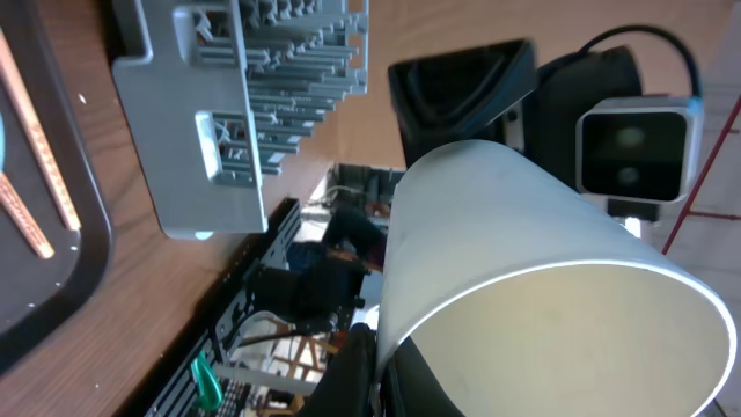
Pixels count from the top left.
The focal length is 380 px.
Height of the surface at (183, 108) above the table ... 5.0 cm.
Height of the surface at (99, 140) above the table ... 0.0 cm.
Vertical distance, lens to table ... 23.6 cm.
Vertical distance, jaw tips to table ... 22.6 cm.
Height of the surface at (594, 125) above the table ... 31.0 cm.
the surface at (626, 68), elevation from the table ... 34.7 cm.
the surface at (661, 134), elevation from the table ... 33.2 cm.
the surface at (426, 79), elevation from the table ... 23.2 cm.
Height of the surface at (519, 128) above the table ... 27.9 cm.
